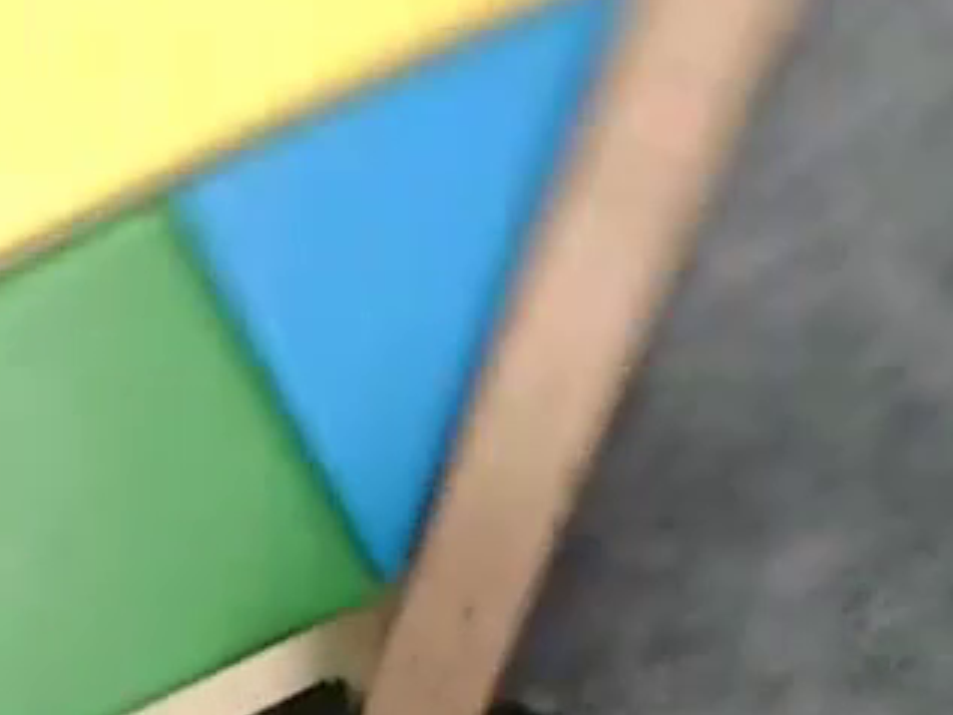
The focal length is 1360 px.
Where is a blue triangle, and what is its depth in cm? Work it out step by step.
Position in the image: (359, 238)
Edge pixels: (215, 168), (506, 282)
Size in the image = √((506 - 215)² + (282 - 168)²) = 313 px
Actual size ≈ 2.5 cm
Distance = focal length · actual size / size in the image = 1360 · 2.5 / 313 = 10.9 cm
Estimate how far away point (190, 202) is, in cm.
11.1
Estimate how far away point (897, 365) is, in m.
0.116
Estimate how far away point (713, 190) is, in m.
0.112
